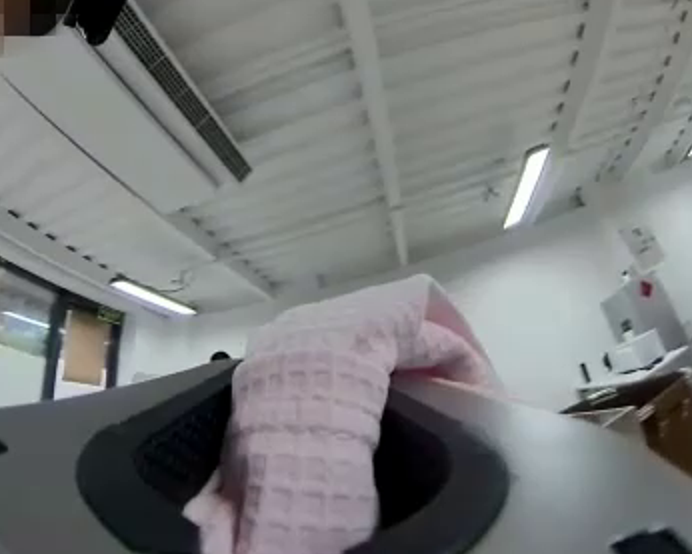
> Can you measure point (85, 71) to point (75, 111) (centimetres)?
It's about 26.5 centimetres.
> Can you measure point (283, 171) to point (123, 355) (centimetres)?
It's about 338.8 centimetres.
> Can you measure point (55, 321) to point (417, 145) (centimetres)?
It's about 427.7 centimetres.
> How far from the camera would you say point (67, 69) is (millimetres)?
I'd estimate 767 millimetres.
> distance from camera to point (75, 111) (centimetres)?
Roughly 97.0 centimetres.
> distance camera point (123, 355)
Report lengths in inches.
About 136.5 inches.
